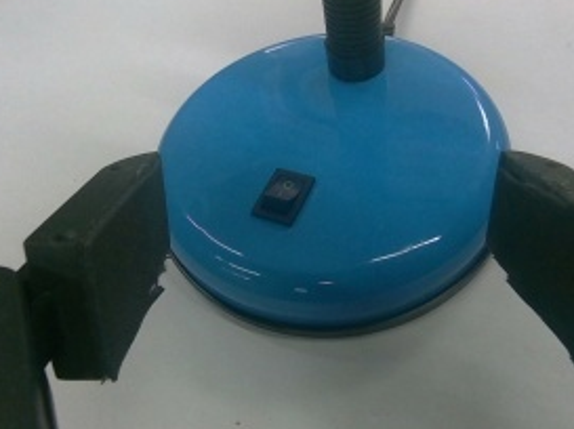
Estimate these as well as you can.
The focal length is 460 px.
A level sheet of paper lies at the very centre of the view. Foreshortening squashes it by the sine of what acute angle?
54 deg
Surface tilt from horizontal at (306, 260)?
9 deg
